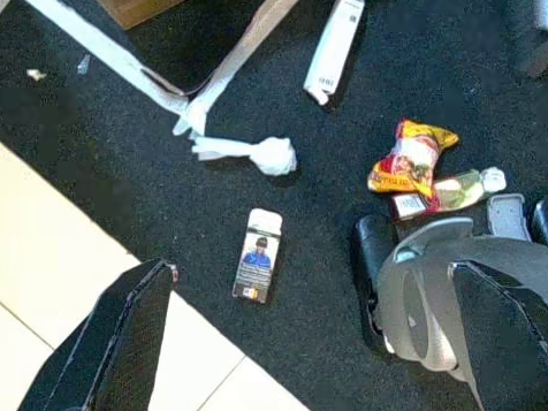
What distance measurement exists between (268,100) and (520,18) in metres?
0.365

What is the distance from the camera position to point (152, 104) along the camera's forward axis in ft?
2.146

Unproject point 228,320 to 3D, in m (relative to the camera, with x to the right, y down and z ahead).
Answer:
(-0.064, 0.163, 0.660)

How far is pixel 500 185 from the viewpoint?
24.89 inches

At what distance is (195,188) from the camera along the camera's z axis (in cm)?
65.6

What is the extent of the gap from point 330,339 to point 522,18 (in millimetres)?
518

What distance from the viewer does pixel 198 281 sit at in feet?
2.167

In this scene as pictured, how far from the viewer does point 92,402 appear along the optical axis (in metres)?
0.067

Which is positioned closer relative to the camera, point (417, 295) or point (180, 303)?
point (417, 295)

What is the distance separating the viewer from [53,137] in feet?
2.184

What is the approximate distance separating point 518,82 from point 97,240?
63.2 cm

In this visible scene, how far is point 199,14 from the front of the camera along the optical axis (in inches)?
25.42

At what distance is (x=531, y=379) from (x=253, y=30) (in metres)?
0.632

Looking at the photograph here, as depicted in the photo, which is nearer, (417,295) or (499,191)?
(417,295)

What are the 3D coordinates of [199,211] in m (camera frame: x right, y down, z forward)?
(-0.104, 0.007, 0.657)

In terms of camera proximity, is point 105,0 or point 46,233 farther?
point 46,233

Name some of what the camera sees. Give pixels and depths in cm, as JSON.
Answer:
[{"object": "small carton", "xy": [257, 269], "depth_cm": 63.4}]

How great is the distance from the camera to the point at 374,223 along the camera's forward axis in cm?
64.3
